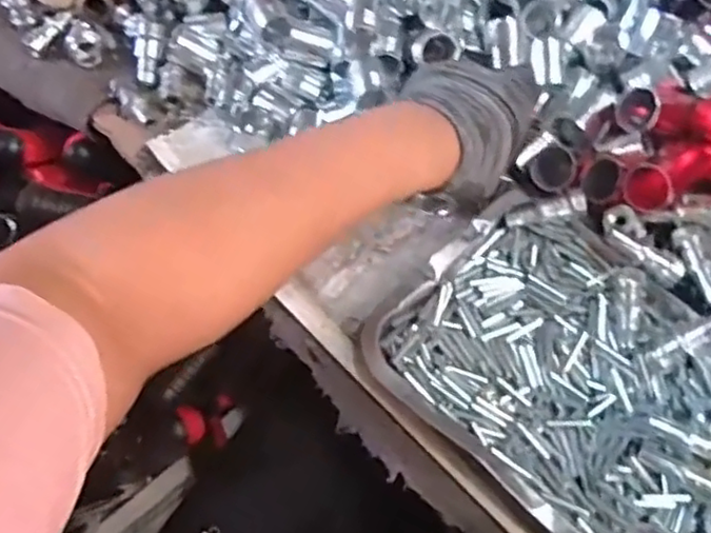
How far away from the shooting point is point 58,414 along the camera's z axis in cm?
26.3

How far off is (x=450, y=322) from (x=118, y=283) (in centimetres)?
21.4

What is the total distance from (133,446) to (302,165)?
17.08 inches

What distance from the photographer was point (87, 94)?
0.549 meters

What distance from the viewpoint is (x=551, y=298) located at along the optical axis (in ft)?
1.451

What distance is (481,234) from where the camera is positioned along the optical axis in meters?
0.459

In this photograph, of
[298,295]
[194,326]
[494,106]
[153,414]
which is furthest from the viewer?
[153,414]

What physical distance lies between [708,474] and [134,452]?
1.672 ft

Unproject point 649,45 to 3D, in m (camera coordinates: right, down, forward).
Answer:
(0.218, -0.164, 0.504)

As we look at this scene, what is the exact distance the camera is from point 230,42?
555 millimetres

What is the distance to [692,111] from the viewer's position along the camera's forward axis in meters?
0.462

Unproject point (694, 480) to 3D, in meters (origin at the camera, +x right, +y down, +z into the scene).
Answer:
(0.188, 0.118, 0.373)

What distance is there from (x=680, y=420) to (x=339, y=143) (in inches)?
10.25

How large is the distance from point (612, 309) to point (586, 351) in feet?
0.104

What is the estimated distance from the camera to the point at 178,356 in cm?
36.7

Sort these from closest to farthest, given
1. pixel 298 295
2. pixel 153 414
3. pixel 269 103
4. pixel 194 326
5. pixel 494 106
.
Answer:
1. pixel 194 326
2. pixel 494 106
3. pixel 298 295
4. pixel 269 103
5. pixel 153 414

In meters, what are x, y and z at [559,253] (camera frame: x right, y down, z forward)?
(0.137, -0.009, 0.455)

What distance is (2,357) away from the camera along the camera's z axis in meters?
0.257

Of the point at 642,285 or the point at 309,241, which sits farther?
the point at 642,285

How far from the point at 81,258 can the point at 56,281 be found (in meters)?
0.016

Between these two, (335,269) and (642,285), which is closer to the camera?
(642,285)

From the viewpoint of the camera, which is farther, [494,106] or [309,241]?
[494,106]

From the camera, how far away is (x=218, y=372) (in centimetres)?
60.4
